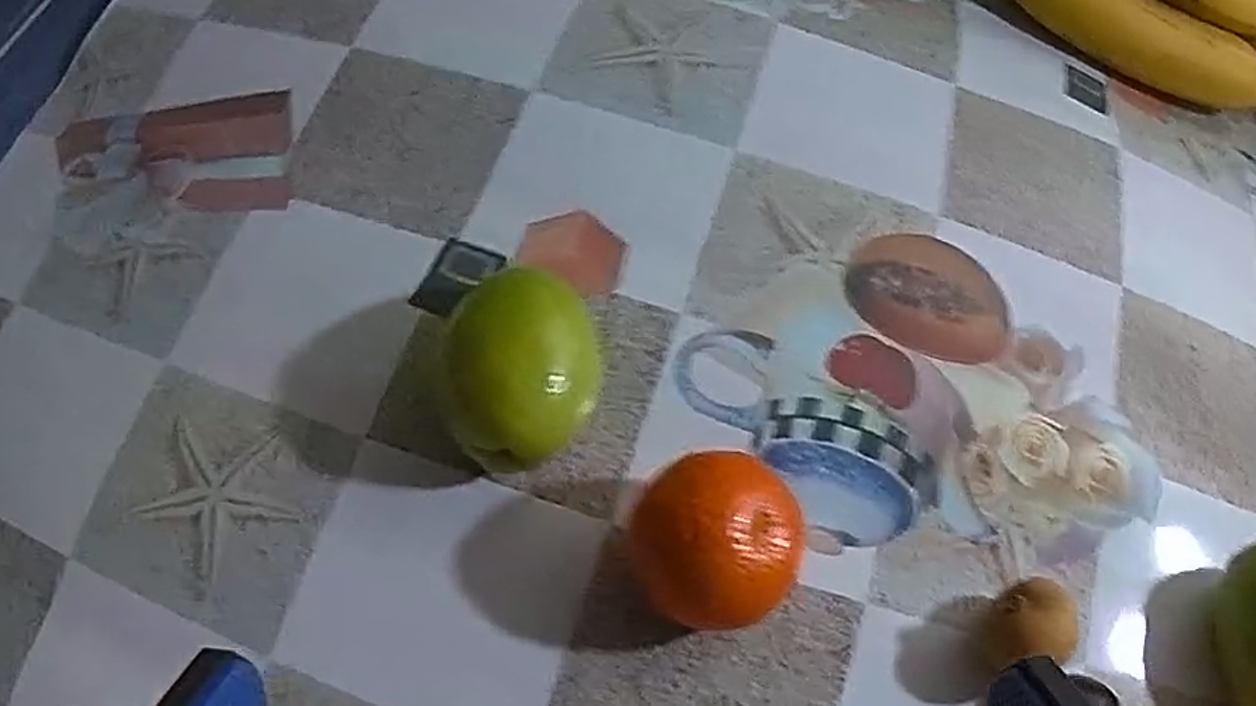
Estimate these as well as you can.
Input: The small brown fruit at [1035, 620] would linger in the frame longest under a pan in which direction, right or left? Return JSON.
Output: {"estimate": "right"}
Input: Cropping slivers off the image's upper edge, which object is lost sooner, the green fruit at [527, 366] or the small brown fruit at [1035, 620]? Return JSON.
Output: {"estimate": "the green fruit"}
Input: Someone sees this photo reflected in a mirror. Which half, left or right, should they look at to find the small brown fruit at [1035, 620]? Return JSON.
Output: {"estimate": "left"}
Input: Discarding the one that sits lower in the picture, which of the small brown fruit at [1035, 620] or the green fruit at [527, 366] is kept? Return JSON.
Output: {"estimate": "the green fruit"}
